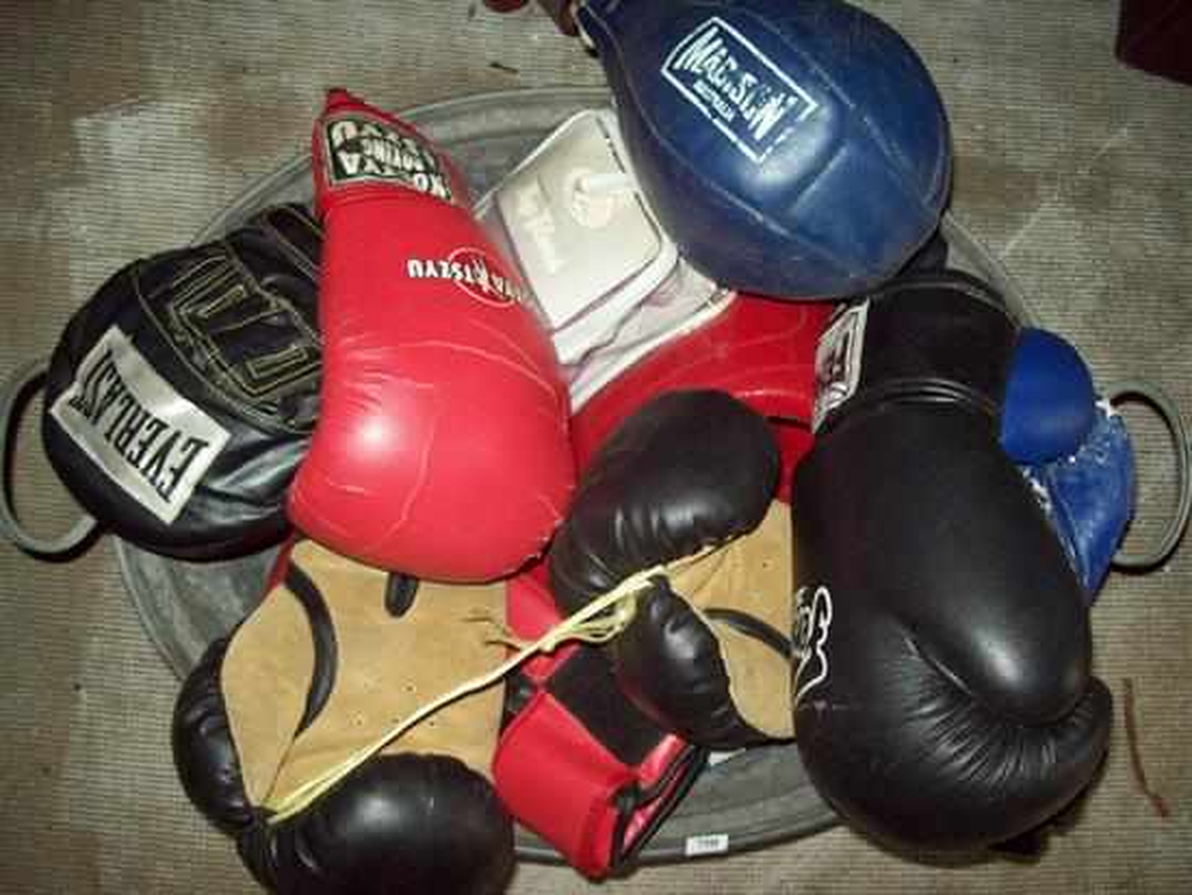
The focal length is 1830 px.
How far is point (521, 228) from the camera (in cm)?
115.4
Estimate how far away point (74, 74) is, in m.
1.403
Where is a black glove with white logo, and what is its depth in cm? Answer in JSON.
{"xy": [193, 388], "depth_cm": 102.7}
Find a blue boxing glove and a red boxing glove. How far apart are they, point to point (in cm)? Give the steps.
Blue boxing glove: at (1069, 451), depth ≈ 109.2 cm
Red boxing glove: at (423, 371), depth ≈ 99.3 cm
Offset in the image plane ≈ 37.9 cm
Depth offset = 109.2 − 99.3 = 9.9 cm
Total distance = √(offset in the image plane² + depth offset²) = √(37.9² + 9.9²) = 39.2 cm
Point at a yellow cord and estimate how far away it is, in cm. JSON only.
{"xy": [542, 644], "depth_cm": 100.2}
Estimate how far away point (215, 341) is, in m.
1.040
